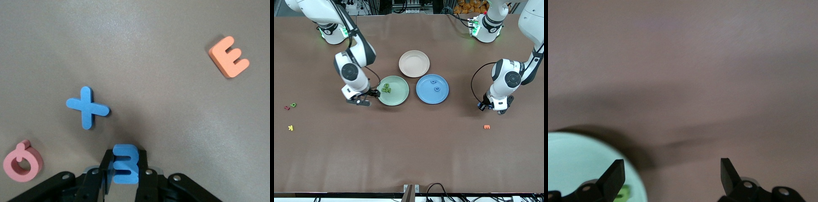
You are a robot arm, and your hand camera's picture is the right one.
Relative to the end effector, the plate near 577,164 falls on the left.
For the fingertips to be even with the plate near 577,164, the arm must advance 1.9 inches.
